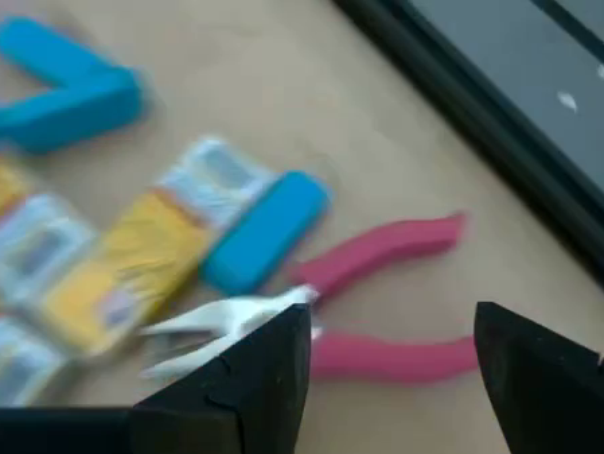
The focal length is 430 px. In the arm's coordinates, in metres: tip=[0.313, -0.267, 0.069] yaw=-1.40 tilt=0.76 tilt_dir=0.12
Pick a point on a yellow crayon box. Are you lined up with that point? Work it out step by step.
Yellow crayon box: at (147, 255)
Where the gripper would land if lowered straight down: (373, 349)
Gap right in the image ≈ -0.086 m
Gap up in the image ≈ 0.033 m
Image right, in the arm's axes = (cos(yaw), sin(yaw)) = (cos(-1.40), sin(-1.40)) = (0.170, -0.985)
Image up, in the arm's axes = (-sin(yaw), cos(yaw)) = (0.985, 0.170)
Move = gap right * image right + gap up * image up = -0.086 * (0.170, -0.985) + 0.033 * (0.985, 0.170) = (0.018, 0.090) m
New position = tip + move = (0.313, -0.267) + (0.018, 0.090) = (0.331, -0.177) m
Distance to move = sqrt(0.018^2 + 0.090^2) = 0.092 m
Lined up (within 0.02 m)? 0.092 >= 0.02, so no
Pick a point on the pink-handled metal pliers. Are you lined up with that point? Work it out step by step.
Pink-handled metal pliers: at (350, 356)
Where the gripper would land if lowered straight down: (373, 349)
Gap right in the image ≈ -0.009 m
Gap up in the image ≈ -0.003 m
Image right, in the arm's axes = (cos(yaw), sin(yaw)) = (cos(-1.40), sin(-1.40)) = (0.170, -0.985)
Image up, in the arm's axes = (-sin(yaw), cos(yaw)) = (0.985, 0.170)
Move = gap right * image right + gap up * image up = -0.009 * (0.170, -0.985) + (-0.003) * (0.985, 0.170) = (-0.004, 0.008) m
New position = tip + move = (0.313, -0.267) + (-0.004, 0.008) = (0.309, -0.259) m
Distance to move = sqrt((-0.004)^2 + 0.008^2) = 0.009 m
Lined up (within 0.02 m)? 0.009 < 0.02, so yes
